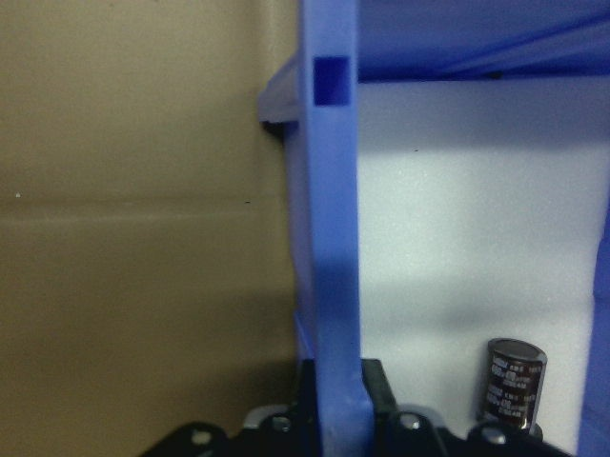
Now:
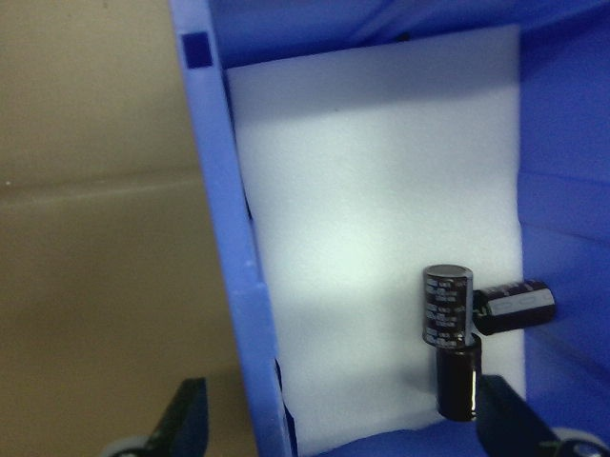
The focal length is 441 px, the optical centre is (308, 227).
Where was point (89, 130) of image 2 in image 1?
[120, 143]
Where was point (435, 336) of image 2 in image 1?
[495, 423]
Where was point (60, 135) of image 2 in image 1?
[86, 146]
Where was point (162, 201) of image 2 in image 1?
[196, 233]
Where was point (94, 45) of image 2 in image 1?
[138, 43]
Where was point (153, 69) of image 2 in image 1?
[205, 79]
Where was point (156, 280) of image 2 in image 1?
[179, 322]
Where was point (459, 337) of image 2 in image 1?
[524, 428]
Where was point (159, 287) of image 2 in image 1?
[181, 330]
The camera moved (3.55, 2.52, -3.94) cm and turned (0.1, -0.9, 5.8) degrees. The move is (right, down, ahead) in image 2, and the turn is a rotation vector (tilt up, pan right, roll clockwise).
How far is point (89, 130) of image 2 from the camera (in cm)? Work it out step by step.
Match in image 1: (120, 143)
Lens distortion: small
With the camera's turn undone = (120, 143) rotated by (-0.1, 0.9, -5.8) degrees = (121, 163)
Shift in y = 163 − 130 = 33 px
Pixels from centre = 163 − 227 = -64 px
Depth = (focal length × move down − pixels from centre × move ahead) / shift = (441 × 2.52 − (-64) × (-3.94)) / 33 = (1111.32 − 252.16) / 33 = 859.16 / 33 = 26.0 cm
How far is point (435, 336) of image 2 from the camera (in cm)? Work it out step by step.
Match in image 1: (495, 423)
Lens distortion: small
With the camera's turn undone = (495, 423) rotated by (-0.1, 0.9, -5.8) degrees = (522, 405)
Shift in x = 522 − 435 = 87 px
Pixels from centre = 522 − 308 = 214 px
Depth = (focal length × move right − pixels from centre × move ahead) / shift = (441 × 3.55 − 214 × (-3.94)) / 87 = (1565.55 − (-843.16)) / 87 = 2408.71 / 87 = 27.7 cm
